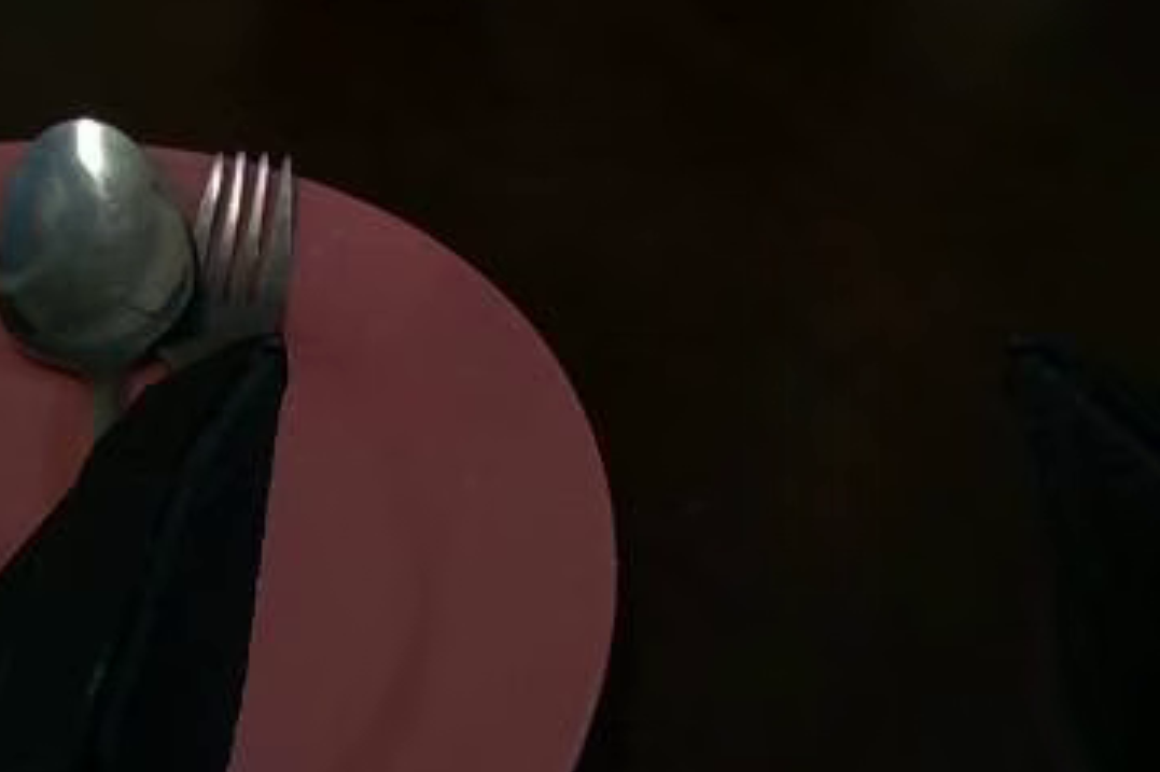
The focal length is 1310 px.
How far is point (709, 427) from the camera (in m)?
0.260
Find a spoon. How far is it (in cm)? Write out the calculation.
Location: (95, 269)
Edges: (14, 170), (160, 338)
Apparent size = √((160 - 14)² + (338 - 170)²) = 223 px
Physical size ≈ 4.2 cm
Depth = focal length · physical size / apparent size = 1310 · 4.2 / 223 = 24.7 cm
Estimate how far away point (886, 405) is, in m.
0.269
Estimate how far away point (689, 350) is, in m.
0.280
